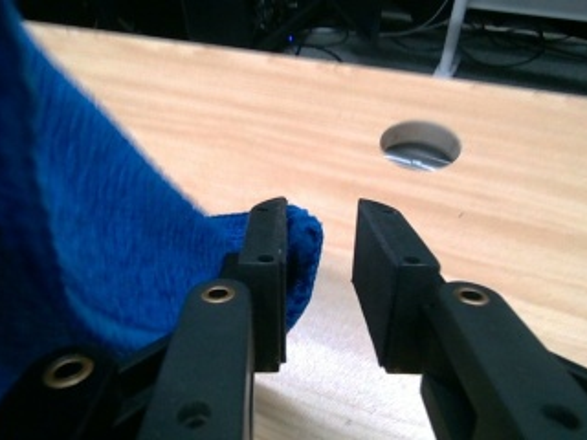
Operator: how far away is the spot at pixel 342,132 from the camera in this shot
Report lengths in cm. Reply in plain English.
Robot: Maybe 27.1 cm.
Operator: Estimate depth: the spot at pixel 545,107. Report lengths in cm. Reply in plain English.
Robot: About 27.2 cm from the camera.
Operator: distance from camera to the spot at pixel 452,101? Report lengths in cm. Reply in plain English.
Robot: Approximately 28.4 cm.
